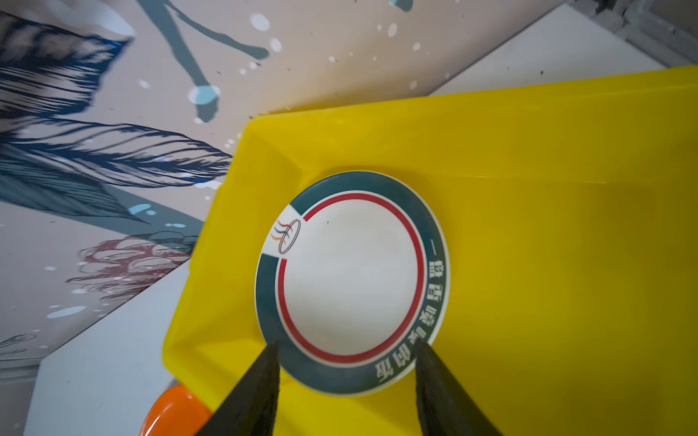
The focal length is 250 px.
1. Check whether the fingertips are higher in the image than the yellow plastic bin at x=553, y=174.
No.
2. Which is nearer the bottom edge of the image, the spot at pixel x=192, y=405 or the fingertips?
The spot at pixel x=192, y=405 is nearer the bottom of the image than the fingertips.
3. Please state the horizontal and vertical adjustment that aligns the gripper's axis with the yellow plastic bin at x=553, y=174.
You'd move 0.168 metres right and 0.026 metres up.
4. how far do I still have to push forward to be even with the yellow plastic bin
It's 0.132 metres.
